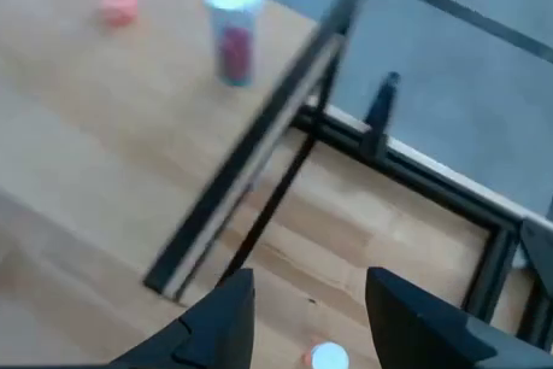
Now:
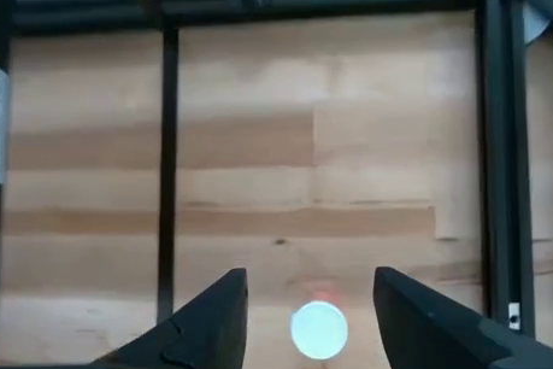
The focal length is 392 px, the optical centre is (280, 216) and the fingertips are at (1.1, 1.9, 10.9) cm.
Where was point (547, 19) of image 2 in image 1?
[527, 261]
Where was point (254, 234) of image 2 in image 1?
[298, 287]
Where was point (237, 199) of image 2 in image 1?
[301, 260]
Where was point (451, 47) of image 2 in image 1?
[468, 245]
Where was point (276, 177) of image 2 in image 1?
[330, 260]
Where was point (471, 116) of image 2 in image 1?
[463, 291]
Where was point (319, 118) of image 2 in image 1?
[374, 240]
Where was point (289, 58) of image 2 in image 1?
[374, 195]
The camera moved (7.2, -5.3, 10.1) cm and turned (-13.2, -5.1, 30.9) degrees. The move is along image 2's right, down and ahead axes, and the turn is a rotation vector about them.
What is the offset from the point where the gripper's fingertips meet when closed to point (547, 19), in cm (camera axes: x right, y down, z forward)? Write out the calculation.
Same point in image 1: (527, 261)
Lens distortion: small
Corrected for the turn = (527, 261) rotated by (13.2, 5.1, -30.9) degrees = (550, 17)
Parallax in x = 550 - 547 = 3 px, too small to triangulate
Depth by eye ≈ 22.3 cm
Right of the camera ≈ 15.4 cm
Down from the camera ≈ -11.4 cm
Offset = (right, down, depth) - fingertips = (15.4, -11.4, 22.3) - (1.1, 1.9, 10.9) = (14.3, -13.3, 11.4) cm
Would the fingertips close on that exact spot? no
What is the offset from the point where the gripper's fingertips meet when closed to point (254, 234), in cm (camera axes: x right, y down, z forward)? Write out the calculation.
Same point in image 1: (298, 287)
Lens distortion: small
Corrected for the turn = (298, 287) rotated by (13.2, 5.1, -30.9) degrees = (341, 172)
Parallax in x = 341 - 254 = 87 px
Pixels from centre = 341 - 280 = 61 px
Depth = (focal length * move right - pixels from centre * move ahead) / parallax = (392 * 7.2 - 61 * 10.1) / 87 = (2822.4 - 616.1) / 87 = 2206.3 / 87 = 25.4 cm
Right of the camera = (x - centre x) * depth / focal length = (254 - 280) * 25.4 / 392 = -1.7 cm
Down from the camera = (y - centre y) * depth / focal length = (234 - 216) * 25.4 / 392 = 1.2 cm
Offset = (right, down, depth) - fingertips = (-1.7, 1.2, 25.4) - (1.1, 1.9, 10.9) = (-2.8, -0.7, 14.5) cm
Would the fingertips close on that exact spot? no
